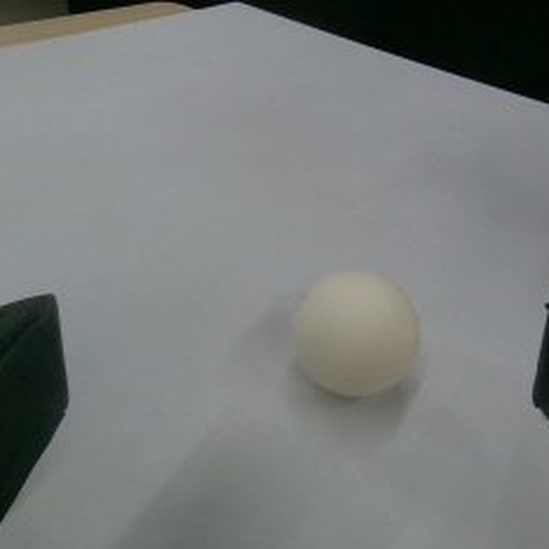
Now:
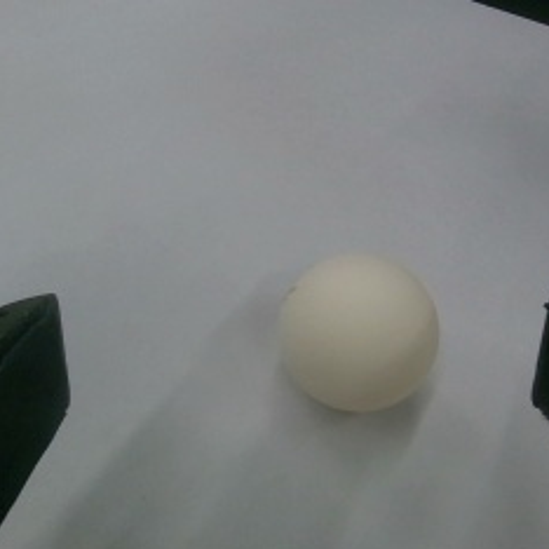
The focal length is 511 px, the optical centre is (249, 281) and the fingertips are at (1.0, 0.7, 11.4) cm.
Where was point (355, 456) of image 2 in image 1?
[358, 437]
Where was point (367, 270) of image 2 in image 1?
[366, 282]
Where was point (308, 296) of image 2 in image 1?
[318, 302]
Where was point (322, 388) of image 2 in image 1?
[329, 375]
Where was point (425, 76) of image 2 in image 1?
[410, 137]
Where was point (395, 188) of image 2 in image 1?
[385, 227]
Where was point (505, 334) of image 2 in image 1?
[481, 344]
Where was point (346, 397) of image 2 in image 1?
[348, 382]
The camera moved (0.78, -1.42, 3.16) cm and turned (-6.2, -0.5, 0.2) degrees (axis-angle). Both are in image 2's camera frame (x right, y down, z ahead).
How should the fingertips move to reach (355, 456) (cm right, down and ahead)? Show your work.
In image 1: (358, 437)
Lens distortion: small
With the camera's turn undone = (358, 437) rotated by (6.2, 0.5, -0.2) degrees = (360, 378)
Shift in y = 378 - 456 = -78 px
Pixels from centre = 378 - 281 = 97 px
Depth = (focal length * move down - pixels from centre * move ahead) / shift = (511 * (-1.42) - 97 * 3.16) / (-78) = (-725.62 - 306.52) / (-78) = -1032.14 / (-78) = 13.2 cm
Right of the camera = (x - centre x) * depth / focal length = (355 - 249) * 13.2 / 511 = 2.7 cm
Down from the camera = (y - centre y) * depth / focal length = (456 - 281) * 13.2 / 511 = 4.5 cm
From the fingertips = (right, down, depth) - fingertips = (2.7, 4.5, 13.2) - (1.0, 0.7, 11.4) = (1.7, 3.8, 1.8) cm
Is that point where the fingertips would close? no
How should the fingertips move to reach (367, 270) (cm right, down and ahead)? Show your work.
In image 1: (366, 282)
Lens distortion: small
With the camera's turn undone = (366, 282) rotated by (6.2, 0.5, -0.2) degrees = (371, 226)
Shift in y = 226 - 270 = -44 px
Pixels from centre = 226 - 281 = -55 px
Depth = (focal length * move down - pixels from centre * move ahead) / shift = (511 * (-1.42) - (-55) * 3.16) / (-44) = (-725.62 - (-173.8)) / (-44) = -551.82 / (-44) = 12.5 cm
Right of the camera = (x - centre x) * depth / focal length = (367 - 249) * 12.5 / 511 = 2.9 cm
Down from the camera = (y - centre y) * depth / focal length = (270 - 281) * 12.5 / 511 = -0.3 cm
From the fingertips = (right, down, depth) - fingertips = (2.9, -0.3, 12.5) - (1.0, 0.7, 11.4) = (1.9, -1.0, 1.1) cm
Is that point where the fingertips would close? maybe
